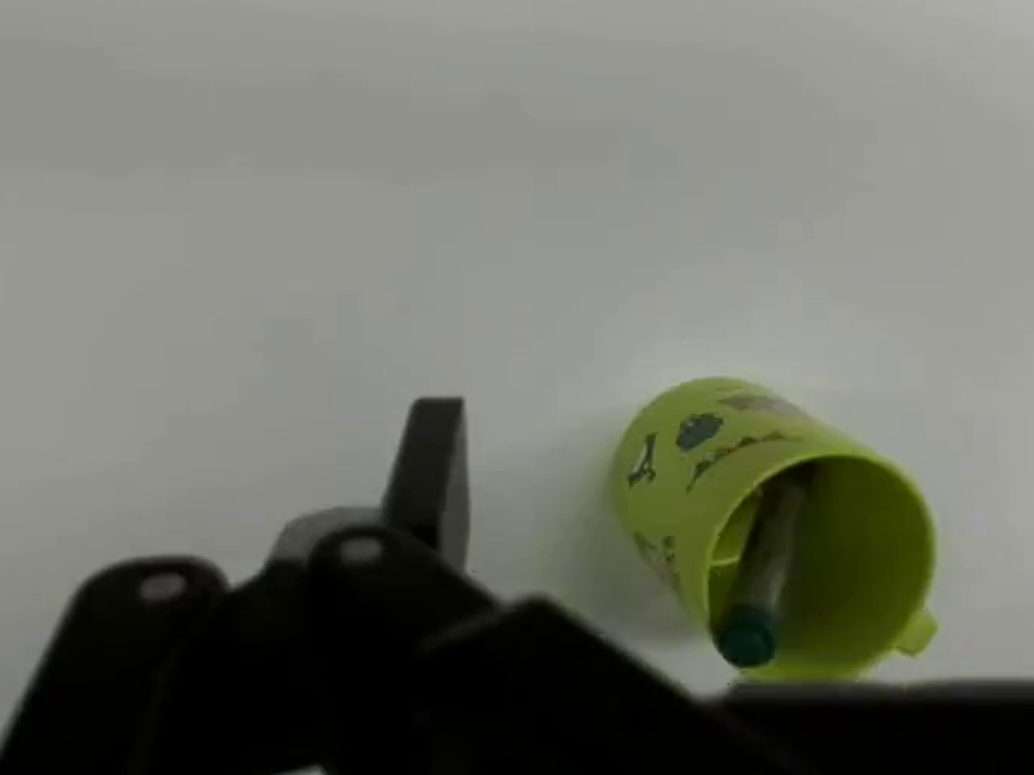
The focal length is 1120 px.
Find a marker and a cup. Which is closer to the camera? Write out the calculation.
Marker: pixel (751, 622), depth ≈ 33.8 cm
Cup: pixel (717, 435), depth ≈ 37.9 cm
Comparison: 33.8 < 37.9
Answer: marker
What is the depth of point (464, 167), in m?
0.40
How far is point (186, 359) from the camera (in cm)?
38.6
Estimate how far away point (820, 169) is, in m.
0.43
